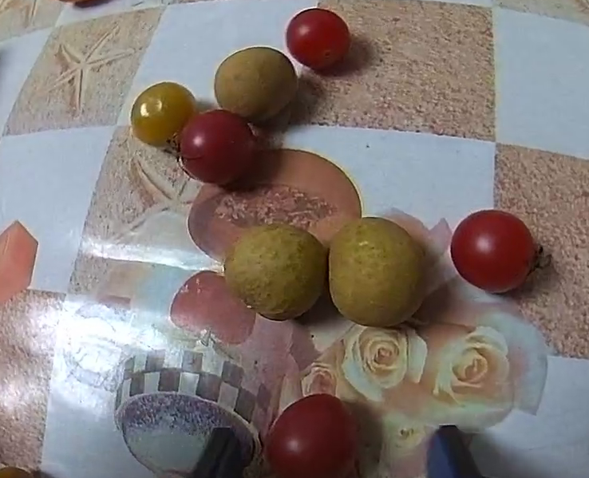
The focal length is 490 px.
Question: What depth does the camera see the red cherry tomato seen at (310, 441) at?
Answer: 10.7 cm

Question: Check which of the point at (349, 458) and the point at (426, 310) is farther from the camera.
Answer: the point at (426, 310)

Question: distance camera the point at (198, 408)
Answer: 13.2 cm

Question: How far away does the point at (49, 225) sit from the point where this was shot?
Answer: 16.5 cm

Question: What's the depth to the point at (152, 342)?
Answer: 14.2 cm

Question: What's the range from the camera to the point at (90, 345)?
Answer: 14.6 cm

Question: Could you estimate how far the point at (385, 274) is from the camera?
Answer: 11.2 cm

